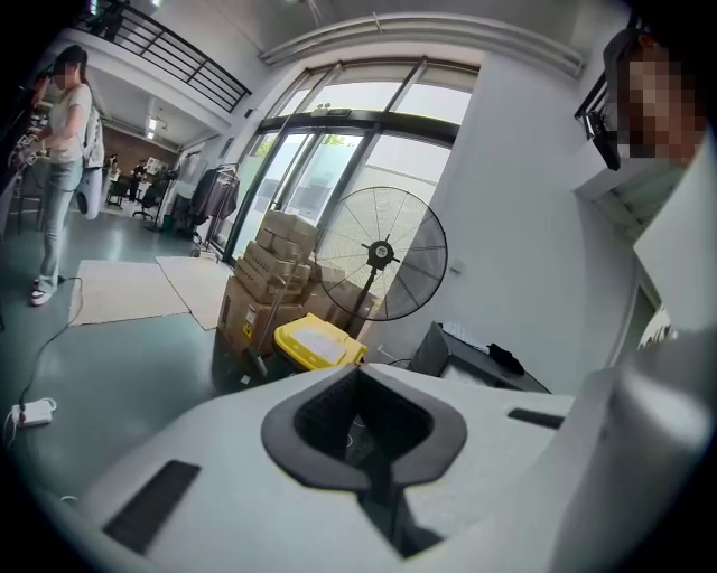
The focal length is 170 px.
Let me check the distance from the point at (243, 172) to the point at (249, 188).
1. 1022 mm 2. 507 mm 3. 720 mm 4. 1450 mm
3.
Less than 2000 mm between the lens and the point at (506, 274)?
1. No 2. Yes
2.
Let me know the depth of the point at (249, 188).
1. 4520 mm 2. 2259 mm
2.
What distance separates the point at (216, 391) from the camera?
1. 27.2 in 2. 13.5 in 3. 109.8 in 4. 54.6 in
1.
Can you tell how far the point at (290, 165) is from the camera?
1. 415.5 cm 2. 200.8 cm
2.
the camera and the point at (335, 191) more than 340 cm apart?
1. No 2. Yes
1.
